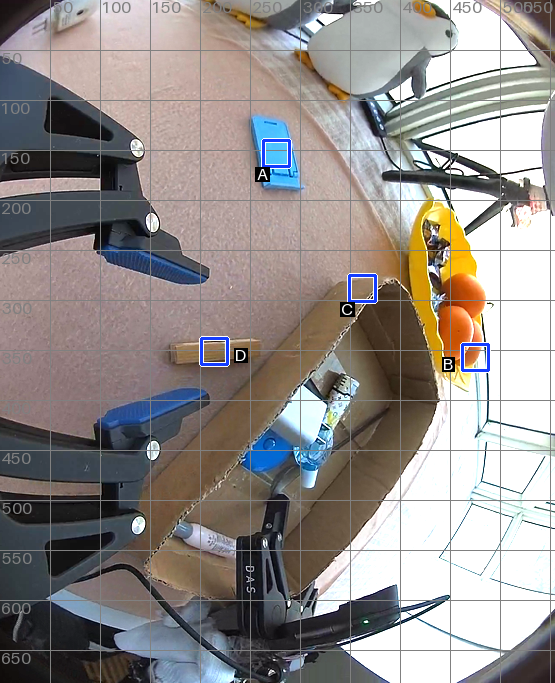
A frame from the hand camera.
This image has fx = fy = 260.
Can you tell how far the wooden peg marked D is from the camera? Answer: 159 millimeters.
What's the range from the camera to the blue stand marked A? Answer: 179 millimeters.
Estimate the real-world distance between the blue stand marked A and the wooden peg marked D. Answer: 167 millimeters.
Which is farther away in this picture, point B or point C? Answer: Point B.
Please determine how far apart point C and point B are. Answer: 287 millimeters.
